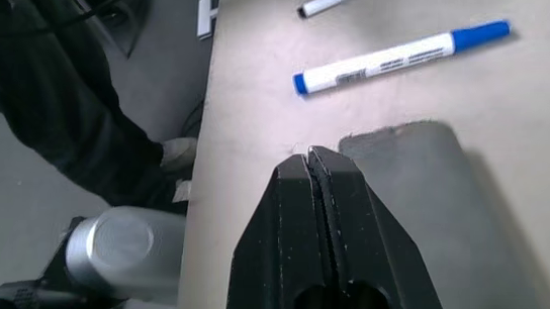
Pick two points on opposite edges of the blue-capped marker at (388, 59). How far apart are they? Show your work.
Actual span ≈ 12.3 cm
Edges: (294, 85), (510, 27)
Span in pixels = √((510 − 294)² + (85 − 27)²) = 224 px
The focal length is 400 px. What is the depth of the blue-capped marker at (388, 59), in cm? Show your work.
Distance = focal length × actual span / span in pixels = 400 × 12.3 / 224 = 22.0 cm
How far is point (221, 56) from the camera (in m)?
0.307
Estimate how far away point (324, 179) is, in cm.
8.0
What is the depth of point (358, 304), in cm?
6.1
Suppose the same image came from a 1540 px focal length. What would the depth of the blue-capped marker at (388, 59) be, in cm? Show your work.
Distance = focal length × actual span / span in pixels = 1540 × 12.3 / 224 = 84.6 cm
